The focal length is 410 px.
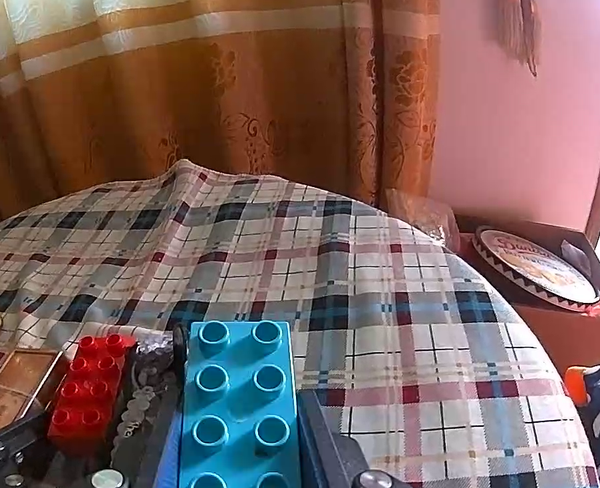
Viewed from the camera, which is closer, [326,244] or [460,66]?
[326,244]

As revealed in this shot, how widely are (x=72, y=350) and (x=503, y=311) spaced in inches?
9.60

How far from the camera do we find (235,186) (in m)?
0.349

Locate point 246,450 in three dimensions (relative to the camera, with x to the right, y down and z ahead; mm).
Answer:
(-12, 51, 91)

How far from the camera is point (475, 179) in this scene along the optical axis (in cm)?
75.0

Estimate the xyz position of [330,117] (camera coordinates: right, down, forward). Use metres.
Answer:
(0.049, -0.186, 0.581)

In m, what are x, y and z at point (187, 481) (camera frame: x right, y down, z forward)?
(-0.026, 0.057, 0.084)

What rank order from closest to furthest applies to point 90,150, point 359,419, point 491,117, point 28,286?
point 359,419 < point 28,286 < point 90,150 < point 491,117

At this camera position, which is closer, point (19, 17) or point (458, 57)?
point (19, 17)

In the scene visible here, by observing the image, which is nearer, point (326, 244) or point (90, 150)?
point (326, 244)

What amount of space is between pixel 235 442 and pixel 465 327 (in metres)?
0.143

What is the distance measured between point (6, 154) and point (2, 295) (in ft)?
1.684

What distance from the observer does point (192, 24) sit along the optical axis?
1.703 feet

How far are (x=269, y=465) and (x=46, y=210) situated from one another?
0.373m

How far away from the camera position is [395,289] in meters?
0.223

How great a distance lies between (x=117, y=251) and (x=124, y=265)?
0.022 m

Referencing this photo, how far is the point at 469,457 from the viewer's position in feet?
0.443

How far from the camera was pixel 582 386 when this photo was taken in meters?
0.272

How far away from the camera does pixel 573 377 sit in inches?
11.34

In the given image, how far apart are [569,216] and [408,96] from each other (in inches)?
22.35

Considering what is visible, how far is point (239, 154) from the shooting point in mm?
598

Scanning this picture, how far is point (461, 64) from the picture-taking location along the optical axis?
635 mm

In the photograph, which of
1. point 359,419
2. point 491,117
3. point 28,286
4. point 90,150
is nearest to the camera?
point 359,419
